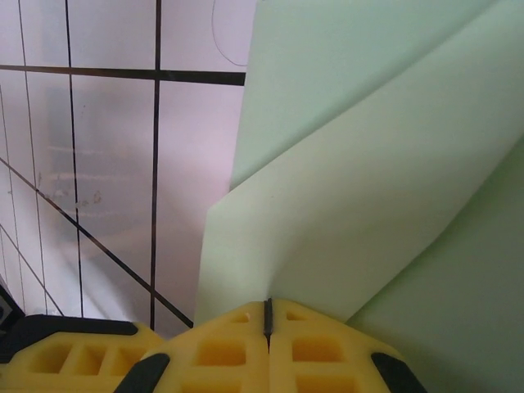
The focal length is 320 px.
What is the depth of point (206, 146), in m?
0.115
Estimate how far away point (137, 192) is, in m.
0.155
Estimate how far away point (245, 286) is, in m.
0.104
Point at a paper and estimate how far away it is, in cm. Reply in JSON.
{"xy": [315, 232], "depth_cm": 8.3}
